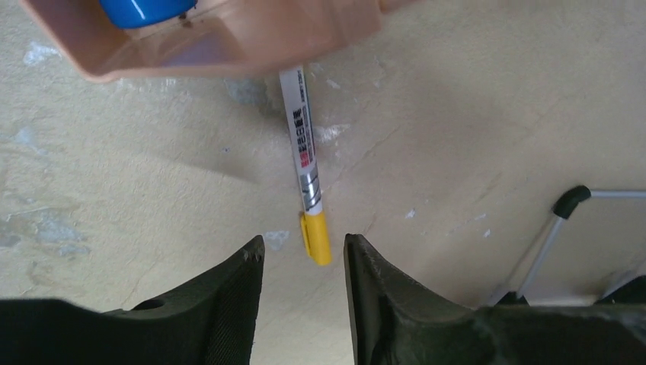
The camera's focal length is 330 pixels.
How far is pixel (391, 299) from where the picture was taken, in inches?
2.9
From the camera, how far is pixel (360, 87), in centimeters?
14.9
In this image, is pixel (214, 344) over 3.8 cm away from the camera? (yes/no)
yes
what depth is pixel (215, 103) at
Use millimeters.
140
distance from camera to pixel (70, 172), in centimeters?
14.5
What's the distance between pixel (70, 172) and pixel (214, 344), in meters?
0.122
